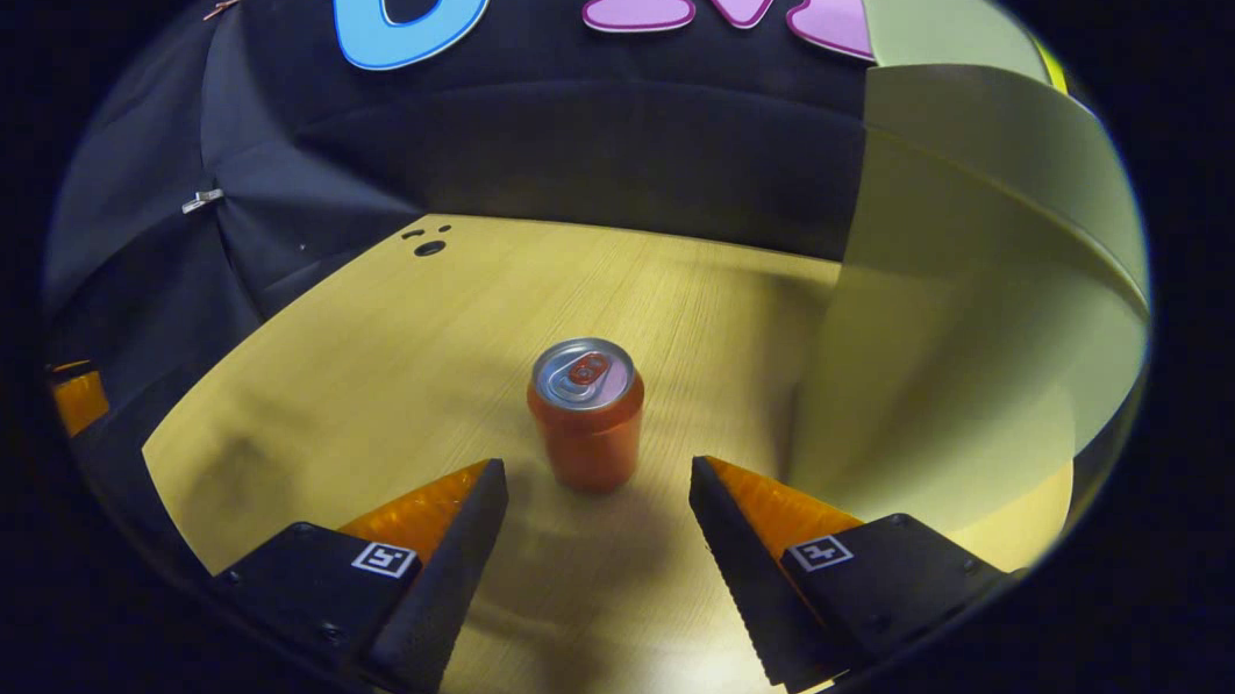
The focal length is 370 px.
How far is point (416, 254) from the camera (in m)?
0.570
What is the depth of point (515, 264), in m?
0.506
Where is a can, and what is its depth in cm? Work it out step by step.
Location: (584, 395)
Endpoints: (529, 408), (640, 420)
Size in the image = sqrt((640 - 529)**2 + (420 - 408)**2) = 112 px
True size ~ 5.6 cm
Distance from the camera = focal length * true size / size in the image = 370 * 5.6 / 112 = 18.5 cm
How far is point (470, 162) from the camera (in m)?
0.527
